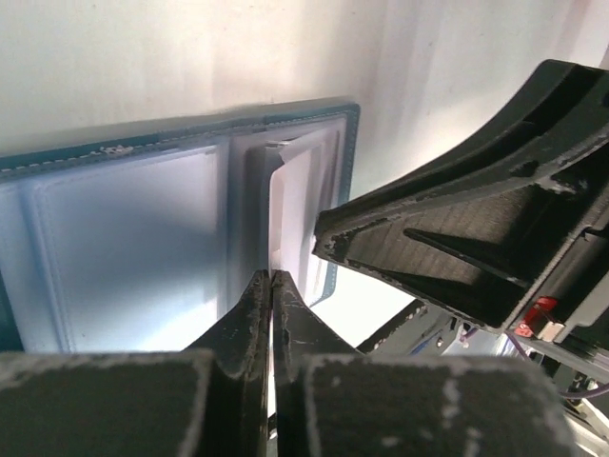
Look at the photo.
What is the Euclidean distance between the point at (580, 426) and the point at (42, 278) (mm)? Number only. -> 1575
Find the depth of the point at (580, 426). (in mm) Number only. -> 1266
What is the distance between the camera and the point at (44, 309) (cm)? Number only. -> 10.4
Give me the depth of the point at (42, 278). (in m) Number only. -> 0.101
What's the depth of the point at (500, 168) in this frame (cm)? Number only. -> 15.2
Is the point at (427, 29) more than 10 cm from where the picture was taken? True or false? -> True.
